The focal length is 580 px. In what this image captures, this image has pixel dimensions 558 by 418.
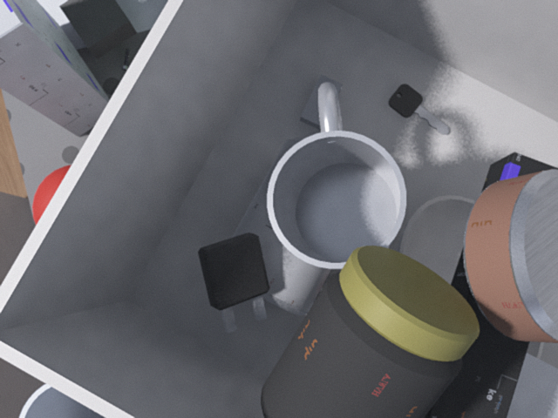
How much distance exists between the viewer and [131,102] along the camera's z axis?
0.25 meters

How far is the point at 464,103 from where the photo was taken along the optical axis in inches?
18.35

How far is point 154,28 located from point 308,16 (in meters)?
0.25

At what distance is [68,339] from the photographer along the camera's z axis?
284 millimetres

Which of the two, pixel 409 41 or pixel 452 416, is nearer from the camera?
pixel 452 416

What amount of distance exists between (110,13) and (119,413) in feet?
1.08

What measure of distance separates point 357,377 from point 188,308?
9.24 inches

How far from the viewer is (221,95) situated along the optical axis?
39.7 centimetres

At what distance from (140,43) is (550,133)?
34.1 cm

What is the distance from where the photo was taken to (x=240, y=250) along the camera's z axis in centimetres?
35.5

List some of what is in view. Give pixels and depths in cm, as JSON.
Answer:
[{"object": "plug", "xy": [234, 276], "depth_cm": 35.4}, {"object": "block", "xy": [98, 23], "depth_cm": 45.1}]

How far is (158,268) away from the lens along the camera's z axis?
454mm

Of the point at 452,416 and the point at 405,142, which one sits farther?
the point at 405,142

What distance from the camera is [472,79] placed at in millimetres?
468

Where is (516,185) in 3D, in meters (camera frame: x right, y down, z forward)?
(0.114, -0.011, 0.278)

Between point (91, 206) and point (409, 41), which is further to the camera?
point (409, 41)

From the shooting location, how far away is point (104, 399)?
0.768ft

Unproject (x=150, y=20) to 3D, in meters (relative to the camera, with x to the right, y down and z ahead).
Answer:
(-0.107, -0.156, 0.478)
